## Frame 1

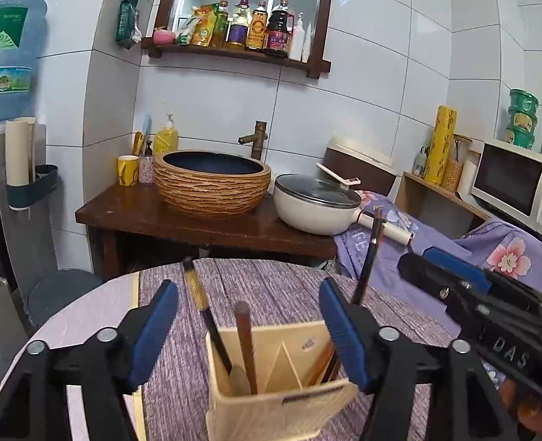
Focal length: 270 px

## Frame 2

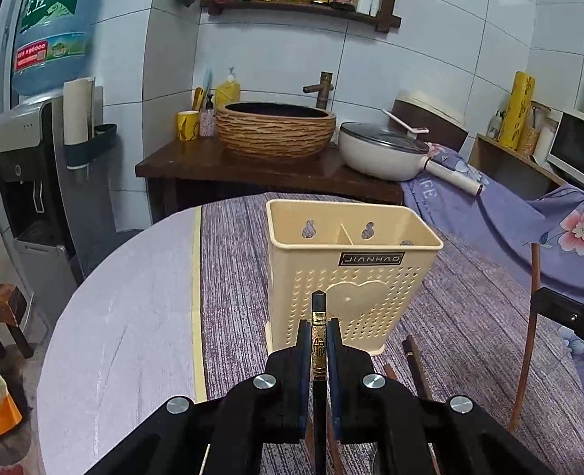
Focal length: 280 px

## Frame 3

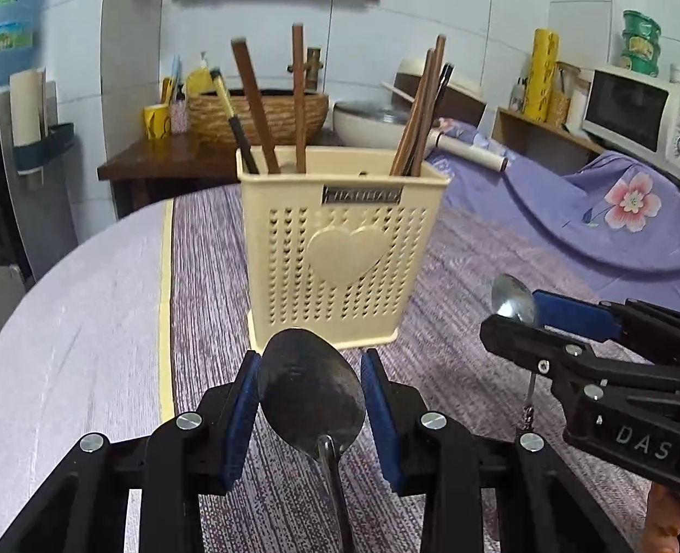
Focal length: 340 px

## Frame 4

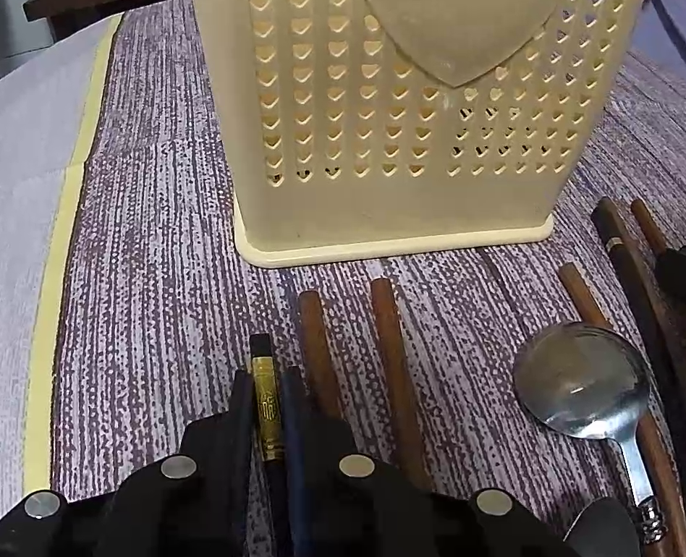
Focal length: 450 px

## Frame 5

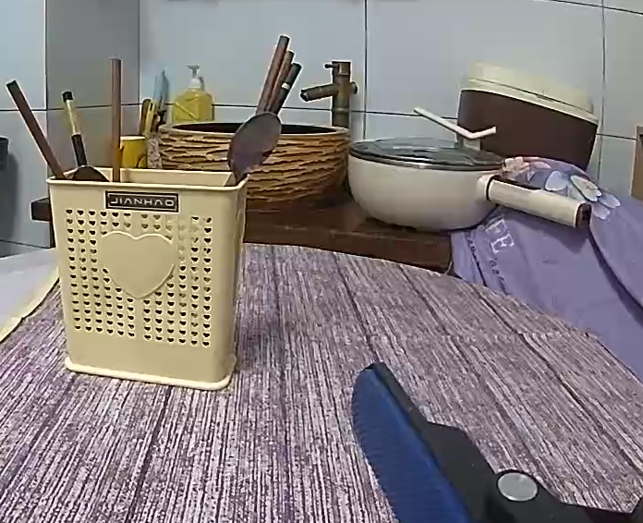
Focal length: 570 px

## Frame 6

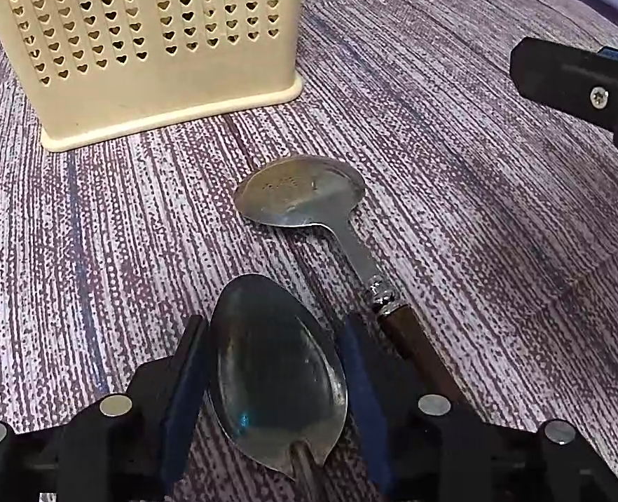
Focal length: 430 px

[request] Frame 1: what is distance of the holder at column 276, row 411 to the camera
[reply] 6.6 inches
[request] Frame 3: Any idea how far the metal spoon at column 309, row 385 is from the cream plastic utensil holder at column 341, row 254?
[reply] 5.1 inches
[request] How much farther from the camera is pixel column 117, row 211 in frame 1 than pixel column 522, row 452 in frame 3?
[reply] 24.7 inches
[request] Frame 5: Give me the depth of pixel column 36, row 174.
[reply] 42.0 inches
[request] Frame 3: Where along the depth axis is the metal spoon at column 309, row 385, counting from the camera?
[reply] 4.2 inches
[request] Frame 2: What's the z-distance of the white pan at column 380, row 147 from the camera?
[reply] 27.7 inches
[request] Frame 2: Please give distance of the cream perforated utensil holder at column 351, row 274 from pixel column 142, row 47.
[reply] 33.5 inches
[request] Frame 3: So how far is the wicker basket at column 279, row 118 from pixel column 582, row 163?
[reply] 37.8 inches
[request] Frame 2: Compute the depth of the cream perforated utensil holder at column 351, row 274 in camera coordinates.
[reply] 8.3 inches
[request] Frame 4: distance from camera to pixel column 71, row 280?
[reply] 5.8 inches
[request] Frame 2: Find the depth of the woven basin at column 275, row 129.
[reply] 27.9 inches
